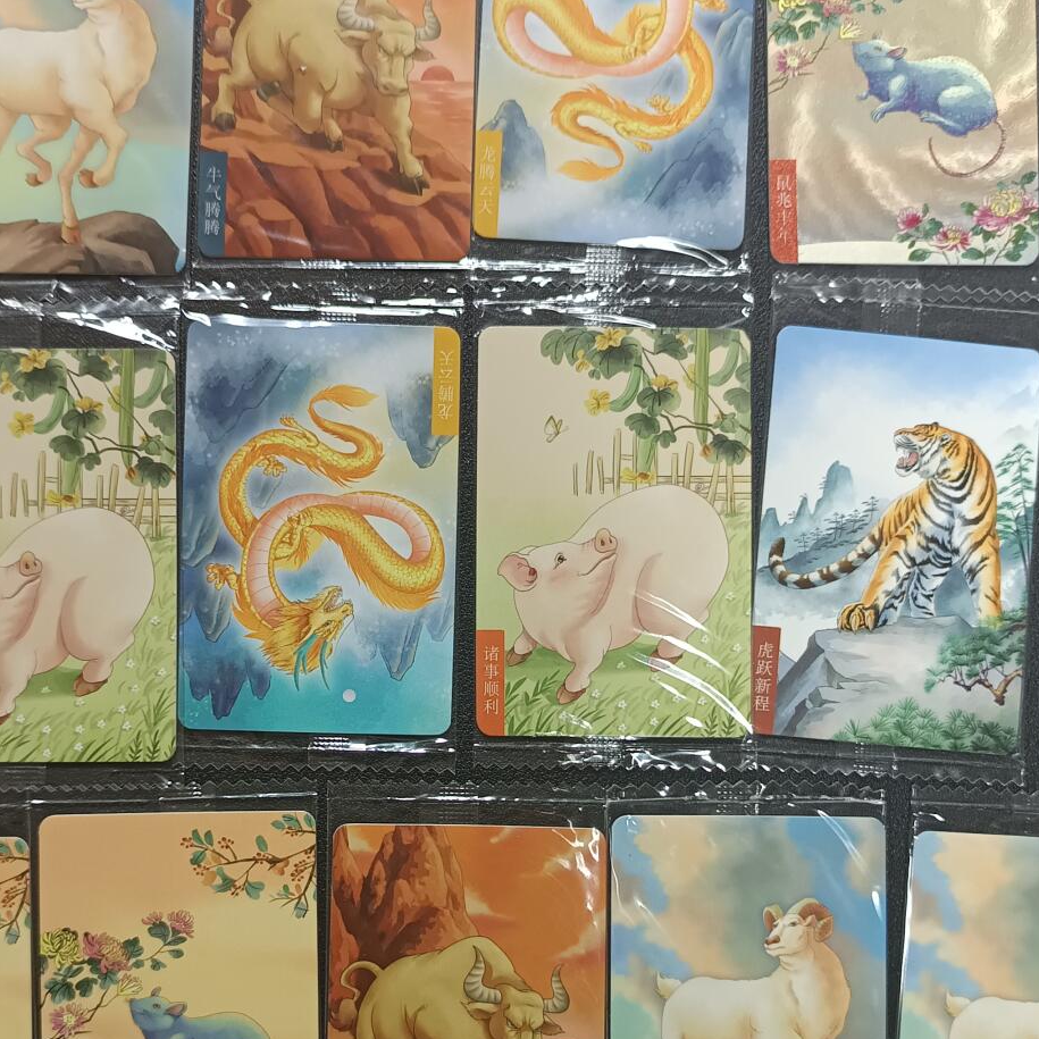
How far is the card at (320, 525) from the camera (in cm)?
30.3
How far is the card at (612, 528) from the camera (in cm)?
30.7
